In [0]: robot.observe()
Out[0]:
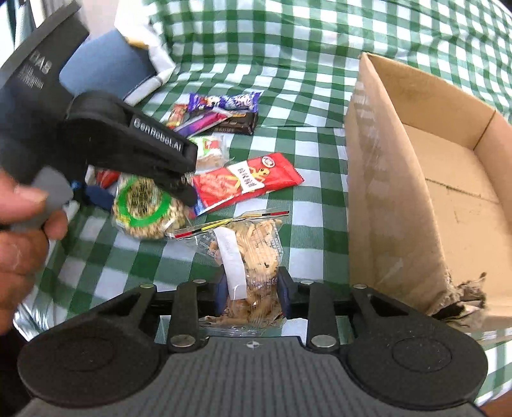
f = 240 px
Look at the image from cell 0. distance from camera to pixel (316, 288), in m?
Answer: 0.090
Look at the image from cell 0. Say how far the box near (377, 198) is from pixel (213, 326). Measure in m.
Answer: 0.146
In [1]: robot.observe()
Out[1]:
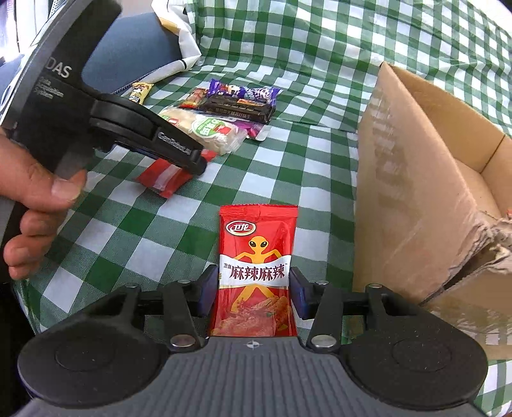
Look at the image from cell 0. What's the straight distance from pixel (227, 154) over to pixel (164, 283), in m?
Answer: 0.177
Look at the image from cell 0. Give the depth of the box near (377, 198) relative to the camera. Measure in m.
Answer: 0.166
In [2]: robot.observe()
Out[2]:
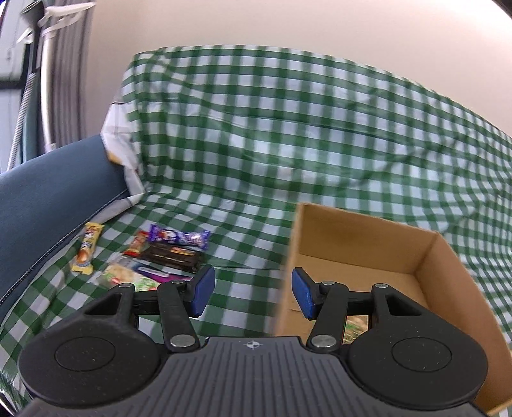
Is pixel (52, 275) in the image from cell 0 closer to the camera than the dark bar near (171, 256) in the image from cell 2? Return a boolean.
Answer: true
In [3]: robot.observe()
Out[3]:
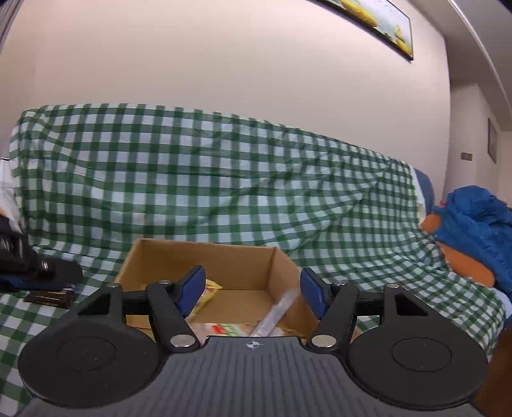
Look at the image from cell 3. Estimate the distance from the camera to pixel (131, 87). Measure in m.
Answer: 0.675
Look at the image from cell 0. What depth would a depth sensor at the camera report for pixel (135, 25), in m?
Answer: 0.343
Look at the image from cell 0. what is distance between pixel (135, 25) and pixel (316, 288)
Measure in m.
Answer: 0.571
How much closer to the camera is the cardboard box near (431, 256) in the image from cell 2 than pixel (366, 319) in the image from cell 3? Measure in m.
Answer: 0.115
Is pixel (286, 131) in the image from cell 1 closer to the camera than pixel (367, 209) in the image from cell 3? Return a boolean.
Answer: true
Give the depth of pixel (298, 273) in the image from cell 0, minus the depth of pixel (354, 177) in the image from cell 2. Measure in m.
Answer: -0.348
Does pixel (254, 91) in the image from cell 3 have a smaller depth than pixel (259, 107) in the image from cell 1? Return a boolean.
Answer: false
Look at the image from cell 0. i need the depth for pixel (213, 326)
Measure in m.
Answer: 0.119
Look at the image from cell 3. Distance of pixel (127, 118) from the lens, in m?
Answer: 0.593
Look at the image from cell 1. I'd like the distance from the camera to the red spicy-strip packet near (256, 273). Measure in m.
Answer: 0.135
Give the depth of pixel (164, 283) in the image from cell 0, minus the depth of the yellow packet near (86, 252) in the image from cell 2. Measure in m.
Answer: -0.144
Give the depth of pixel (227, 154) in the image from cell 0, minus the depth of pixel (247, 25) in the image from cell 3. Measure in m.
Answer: -0.456
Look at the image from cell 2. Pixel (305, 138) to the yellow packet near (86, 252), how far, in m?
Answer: 0.541
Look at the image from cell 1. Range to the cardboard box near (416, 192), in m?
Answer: 0.113
